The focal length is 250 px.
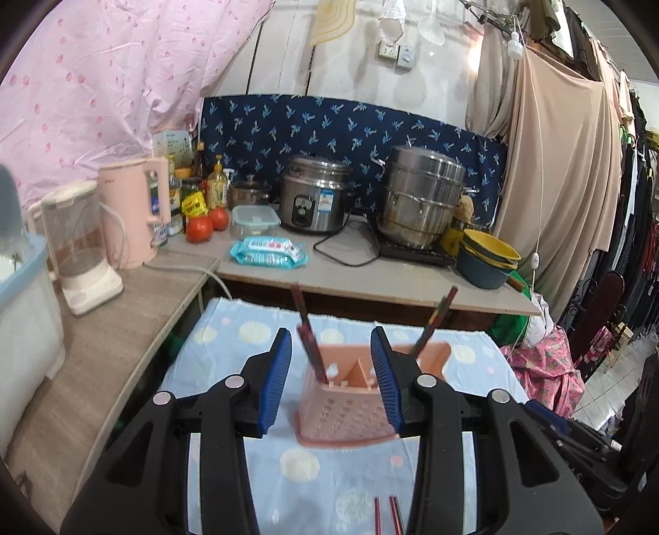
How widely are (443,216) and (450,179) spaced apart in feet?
0.421

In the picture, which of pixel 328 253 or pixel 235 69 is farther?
pixel 235 69

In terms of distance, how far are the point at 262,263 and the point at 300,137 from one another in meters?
0.645

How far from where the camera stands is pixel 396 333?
0.528 meters

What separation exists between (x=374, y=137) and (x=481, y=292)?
74.7cm

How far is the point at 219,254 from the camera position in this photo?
2.139 feet

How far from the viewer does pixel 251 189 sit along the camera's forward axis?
943 millimetres

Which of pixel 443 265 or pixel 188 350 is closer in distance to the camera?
pixel 188 350

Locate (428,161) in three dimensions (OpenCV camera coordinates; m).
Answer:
(0.298, -0.320, 0.679)

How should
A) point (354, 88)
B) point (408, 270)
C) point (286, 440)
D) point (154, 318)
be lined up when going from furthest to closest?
point (354, 88), point (408, 270), point (154, 318), point (286, 440)

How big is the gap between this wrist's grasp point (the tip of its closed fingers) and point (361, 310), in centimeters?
56.0

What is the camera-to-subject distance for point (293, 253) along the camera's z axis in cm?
67.4

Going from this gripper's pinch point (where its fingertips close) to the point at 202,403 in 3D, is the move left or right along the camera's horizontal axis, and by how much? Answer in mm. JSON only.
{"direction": "left", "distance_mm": 44}

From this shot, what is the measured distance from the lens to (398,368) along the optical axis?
0.287ft

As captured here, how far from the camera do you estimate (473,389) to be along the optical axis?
1.304ft

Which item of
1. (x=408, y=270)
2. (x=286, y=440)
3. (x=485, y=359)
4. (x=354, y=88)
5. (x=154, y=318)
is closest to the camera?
(x=286, y=440)

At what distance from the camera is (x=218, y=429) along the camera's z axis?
0.180 feet

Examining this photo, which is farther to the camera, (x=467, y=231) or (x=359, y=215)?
(x=359, y=215)

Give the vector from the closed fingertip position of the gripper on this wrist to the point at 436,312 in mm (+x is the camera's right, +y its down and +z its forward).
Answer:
(129, 21, 153)

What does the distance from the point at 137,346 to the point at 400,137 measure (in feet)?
3.702

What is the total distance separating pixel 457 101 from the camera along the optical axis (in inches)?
37.90

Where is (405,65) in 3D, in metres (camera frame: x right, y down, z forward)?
(0.351, -0.944, 0.869)

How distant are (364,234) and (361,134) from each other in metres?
0.432

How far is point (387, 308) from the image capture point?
70.4cm

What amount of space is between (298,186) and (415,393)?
2.619 ft

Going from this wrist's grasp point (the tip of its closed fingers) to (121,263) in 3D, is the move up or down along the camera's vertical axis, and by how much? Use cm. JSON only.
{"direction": "up", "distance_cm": 4.2}

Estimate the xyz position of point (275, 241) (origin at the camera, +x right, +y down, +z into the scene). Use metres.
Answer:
(-0.152, -0.071, 0.689)
